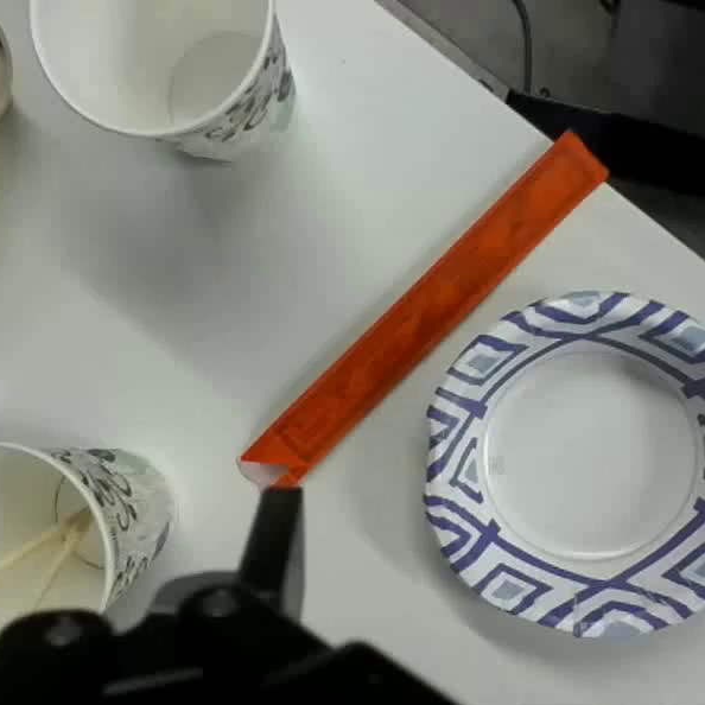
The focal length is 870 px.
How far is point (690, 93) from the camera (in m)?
1.010
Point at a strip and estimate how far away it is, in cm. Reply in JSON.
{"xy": [430, 306], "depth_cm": 40.6}
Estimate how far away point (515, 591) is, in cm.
38.2
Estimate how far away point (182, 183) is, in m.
0.427
